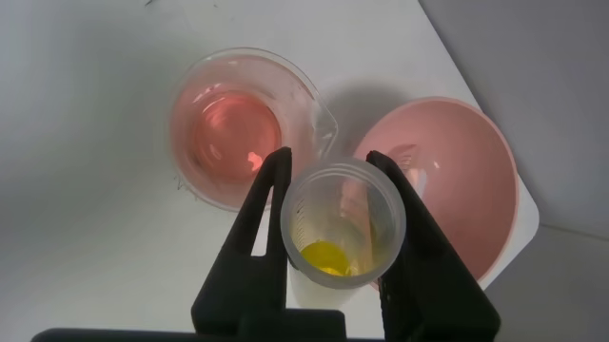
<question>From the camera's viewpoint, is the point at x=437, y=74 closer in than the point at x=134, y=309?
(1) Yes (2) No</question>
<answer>(2) No</answer>
